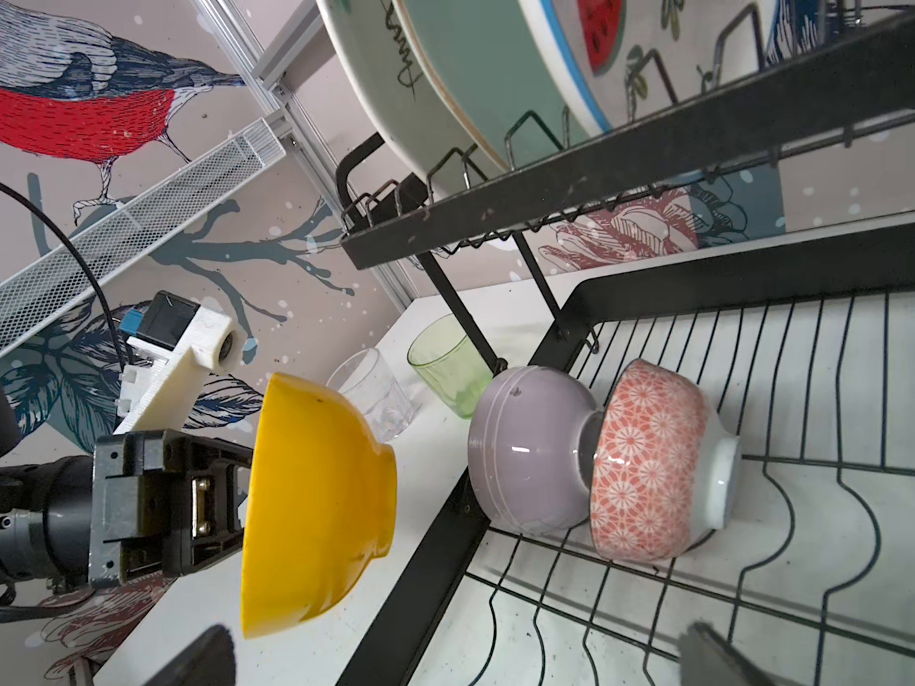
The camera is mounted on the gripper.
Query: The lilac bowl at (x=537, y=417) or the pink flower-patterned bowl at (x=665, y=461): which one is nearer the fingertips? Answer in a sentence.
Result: Between the pink flower-patterned bowl at (x=665, y=461) and the lilac bowl at (x=537, y=417), the end-of-arm tool is nearest to the pink flower-patterned bowl.
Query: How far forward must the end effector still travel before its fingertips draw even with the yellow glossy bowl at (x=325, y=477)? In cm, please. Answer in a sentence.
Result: The fingertips would draw even with the yellow glossy bowl at (x=325, y=477) after a forward move of 7.8 centimetres.
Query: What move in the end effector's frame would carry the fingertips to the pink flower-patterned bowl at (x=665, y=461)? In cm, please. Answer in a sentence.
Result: Using the gripper's own axes, the move from the fingertips to the pink flower-patterned bowl at (x=665, y=461) is 10.5 centimetres right, 4.1 centimetres down and 11.9 centimetres forward.
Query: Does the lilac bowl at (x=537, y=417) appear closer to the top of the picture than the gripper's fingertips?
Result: Yes.
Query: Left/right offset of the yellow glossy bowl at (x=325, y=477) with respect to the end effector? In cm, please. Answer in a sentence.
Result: To be in line with the yellow glossy bowl at (x=325, y=477), the fingertips should slide 4.9 centimetres left.
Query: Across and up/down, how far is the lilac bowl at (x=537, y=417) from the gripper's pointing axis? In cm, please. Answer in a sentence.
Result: To center the lilac bowl at (x=537, y=417) on the tool axis, the gripper moves 5.2 centimetres right and 5.2 centimetres down.
